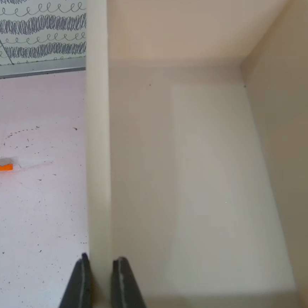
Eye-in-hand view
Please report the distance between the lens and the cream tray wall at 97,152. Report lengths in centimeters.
~8.7 cm
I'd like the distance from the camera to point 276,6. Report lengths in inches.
~5.5 in
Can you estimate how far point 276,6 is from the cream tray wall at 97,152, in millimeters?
~123 mm
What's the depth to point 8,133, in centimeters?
~34.1 cm
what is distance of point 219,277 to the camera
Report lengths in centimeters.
~14.9 cm
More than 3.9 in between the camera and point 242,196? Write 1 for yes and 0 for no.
1
